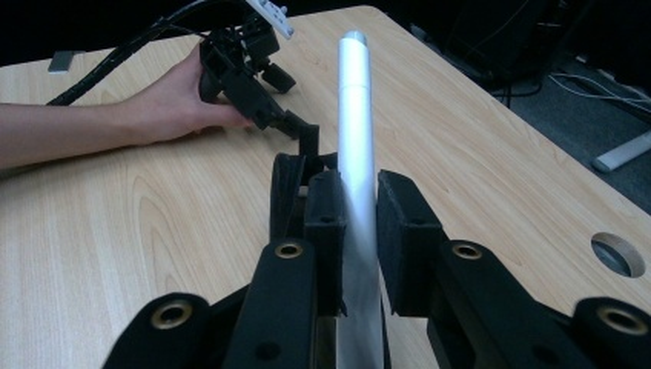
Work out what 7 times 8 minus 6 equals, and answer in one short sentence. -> 7 times 8 minus 6 equals 50.
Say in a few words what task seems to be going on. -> Gripping a silvery cylindrical object
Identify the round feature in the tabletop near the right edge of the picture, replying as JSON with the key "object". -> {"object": "round hole in the tabletop"}
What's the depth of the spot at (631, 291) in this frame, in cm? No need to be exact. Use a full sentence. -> The spot at (631, 291) appears at a camera distance of 31 centimeters.
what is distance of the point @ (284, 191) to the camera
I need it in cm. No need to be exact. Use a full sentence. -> The photo places the point @ (284, 191) at a depth of 26 centimeters.
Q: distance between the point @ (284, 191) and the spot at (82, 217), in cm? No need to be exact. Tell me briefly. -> Straight-line distance, the point @ (284, 191) to the spot at (82, 217): 19 centimeters.
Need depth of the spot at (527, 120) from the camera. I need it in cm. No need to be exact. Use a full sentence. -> Relative to the camera, the spot at (527, 120) sits at a depth of 147 centimeters.
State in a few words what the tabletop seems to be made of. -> Light wood or wood laminate
